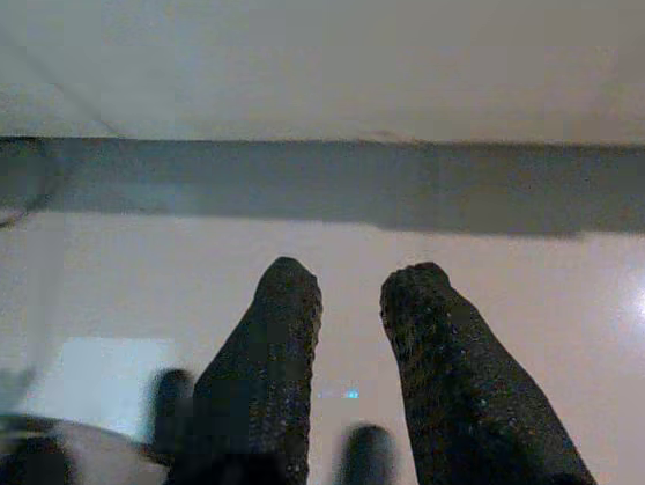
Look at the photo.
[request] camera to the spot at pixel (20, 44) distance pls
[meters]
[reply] 0.438
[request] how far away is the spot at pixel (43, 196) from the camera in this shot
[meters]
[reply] 0.808
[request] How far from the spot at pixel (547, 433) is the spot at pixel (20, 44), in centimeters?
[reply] 53.6
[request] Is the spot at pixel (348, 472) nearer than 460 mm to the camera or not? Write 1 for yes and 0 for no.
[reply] 0
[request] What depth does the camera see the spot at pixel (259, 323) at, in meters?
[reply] 0.074
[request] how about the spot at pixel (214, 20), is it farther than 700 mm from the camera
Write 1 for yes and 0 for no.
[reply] 0
